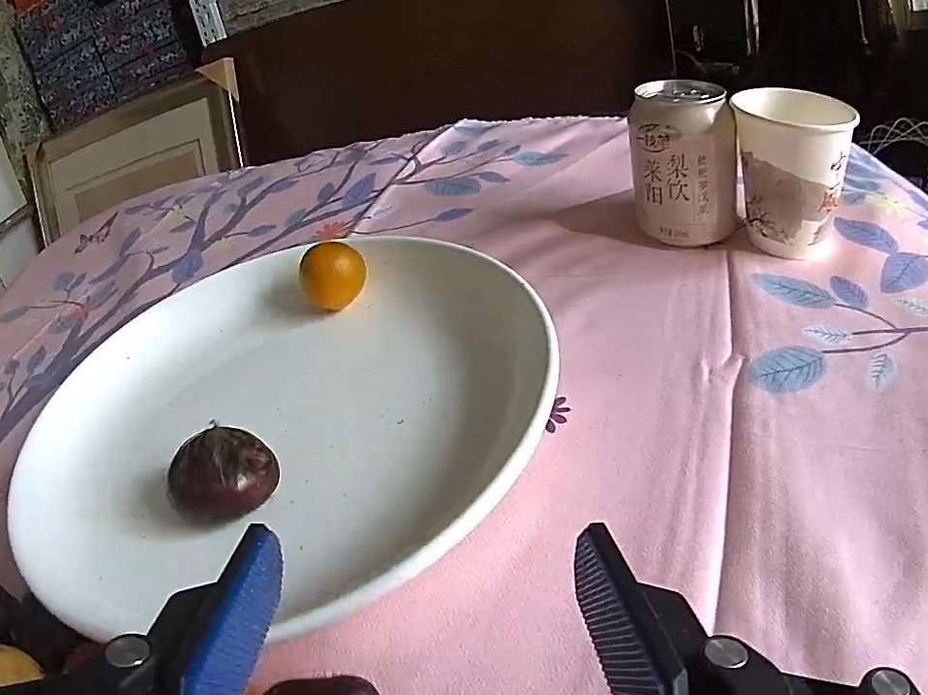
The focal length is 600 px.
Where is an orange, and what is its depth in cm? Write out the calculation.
Pixel: (331, 272)
Edges: (332, 241), (332, 311)
Span in pixels = 311 − 241 = 70 px
Real span ≈ 3.8 cm
Distance from the camera = focal length × real span ÷ span in pixels = 600 × 3.8 ÷ 70 = 32.6 cm
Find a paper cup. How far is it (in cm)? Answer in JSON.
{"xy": [796, 136], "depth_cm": 23.7}
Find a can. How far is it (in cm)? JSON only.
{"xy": [682, 123], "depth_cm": 27.8}
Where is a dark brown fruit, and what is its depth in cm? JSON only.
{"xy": [223, 474], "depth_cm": 21.3}
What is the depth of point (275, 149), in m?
1.168
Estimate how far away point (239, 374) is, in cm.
30.8
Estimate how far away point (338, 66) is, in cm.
105.4
